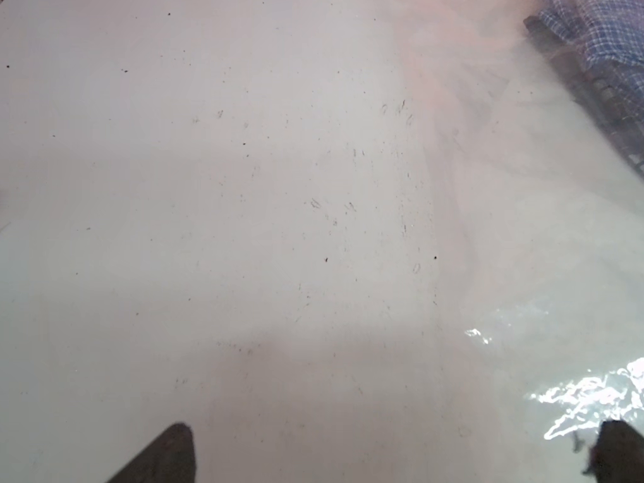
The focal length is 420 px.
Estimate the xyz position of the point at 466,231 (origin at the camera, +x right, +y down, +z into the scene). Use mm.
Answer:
(70, -5, 193)

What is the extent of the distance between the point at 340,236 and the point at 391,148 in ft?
0.199

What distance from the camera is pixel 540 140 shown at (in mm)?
220

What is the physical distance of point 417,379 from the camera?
16.1 centimetres

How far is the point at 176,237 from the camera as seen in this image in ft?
0.679

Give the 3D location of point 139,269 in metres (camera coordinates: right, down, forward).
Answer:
(-0.076, 0.010, 0.199)

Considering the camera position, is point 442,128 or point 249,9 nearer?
point 442,128

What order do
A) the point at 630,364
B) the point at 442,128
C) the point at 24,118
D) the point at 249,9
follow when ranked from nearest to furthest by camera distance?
the point at 630,364
the point at 442,128
the point at 24,118
the point at 249,9

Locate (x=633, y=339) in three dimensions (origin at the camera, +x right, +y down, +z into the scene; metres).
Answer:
(0.128, 0.038, 0.158)

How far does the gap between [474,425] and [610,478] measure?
0.215 ft

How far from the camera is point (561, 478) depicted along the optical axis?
0.138m

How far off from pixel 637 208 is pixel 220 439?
0.209 meters

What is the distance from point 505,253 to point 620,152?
9.8 cm

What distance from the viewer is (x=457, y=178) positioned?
0.210 metres

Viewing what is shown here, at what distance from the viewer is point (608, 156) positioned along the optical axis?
0.209m

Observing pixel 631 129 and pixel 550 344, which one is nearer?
pixel 550 344

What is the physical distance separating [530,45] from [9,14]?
0.365 meters

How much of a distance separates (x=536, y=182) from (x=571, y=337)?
0.258 feet

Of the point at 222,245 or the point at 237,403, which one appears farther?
the point at 222,245

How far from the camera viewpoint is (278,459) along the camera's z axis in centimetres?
15.3

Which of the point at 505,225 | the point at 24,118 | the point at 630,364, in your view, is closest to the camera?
the point at 630,364

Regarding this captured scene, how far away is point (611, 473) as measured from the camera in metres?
0.085

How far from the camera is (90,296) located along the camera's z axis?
0.639 ft
